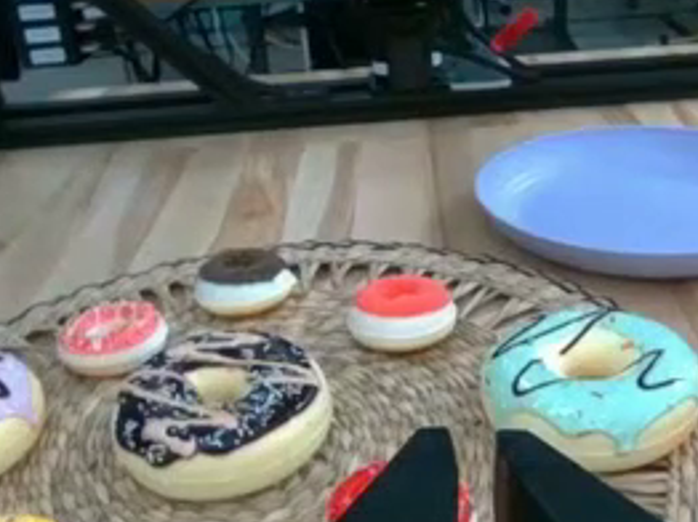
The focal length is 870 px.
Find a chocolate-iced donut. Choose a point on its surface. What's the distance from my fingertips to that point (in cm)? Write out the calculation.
Where the fingertips would meet: at (489, 475), depth ≈ 10.9 cm
Chocolate-iced donut: at (225, 414), depth ≈ 30.8 cm
Forward = object depth − fingertip depth = 30.8 − 10.9 = 19.9 cm
Right of the fingertips ≈ -7.5 cm
Down from the fingertips ≈ 1.2 cm
Total distance = √(forward² + right² + down²) = √(19.9² + (-7.5)² + 1.2²) = 21.3 cm
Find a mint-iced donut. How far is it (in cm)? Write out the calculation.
Position in the image: (619, 408)
Edges: (503, 341), (692, 427)
Size in the image = √((692 − 503)² + (427 − 341)²) = 208 px
Actual size ≈ 7.8 cm
Depth = focal length × actual size / size in the image = 870 × 7.8 / 208 = 32.6 cm
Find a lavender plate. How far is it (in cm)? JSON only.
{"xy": [638, 201], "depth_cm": 53.2}
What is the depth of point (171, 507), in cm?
31.4
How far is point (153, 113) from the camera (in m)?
0.725
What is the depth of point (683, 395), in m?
0.307
